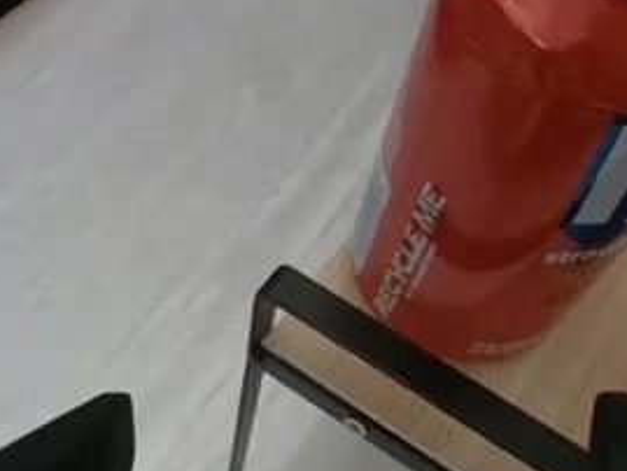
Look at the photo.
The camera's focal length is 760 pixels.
Q1. For this image, determine the depth of point (371, 12).
A1. 52.2 cm

Q2. Is point (402, 353) or point (85, 124) the nearer one?
A2. point (402, 353)

Q3. Looking at this photo, what's the depth of point (455, 381)?
A3. 17.6 cm

